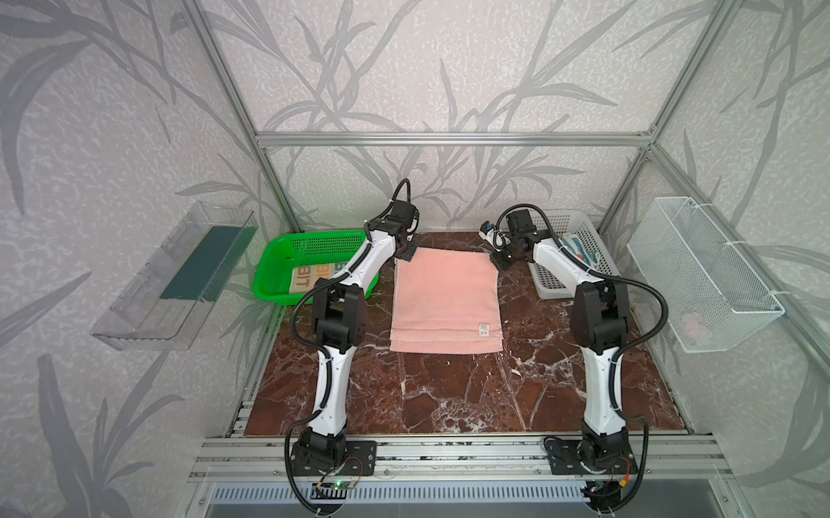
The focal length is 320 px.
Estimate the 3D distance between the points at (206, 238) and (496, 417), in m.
0.850
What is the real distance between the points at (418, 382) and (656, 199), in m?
0.782
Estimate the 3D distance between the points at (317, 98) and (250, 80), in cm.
16.9
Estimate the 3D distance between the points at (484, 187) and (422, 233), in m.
0.294
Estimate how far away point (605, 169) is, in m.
1.082
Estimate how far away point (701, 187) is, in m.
0.822
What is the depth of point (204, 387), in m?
0.789
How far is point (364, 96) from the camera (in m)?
0.892
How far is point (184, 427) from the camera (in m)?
0.728
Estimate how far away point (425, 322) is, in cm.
98.2
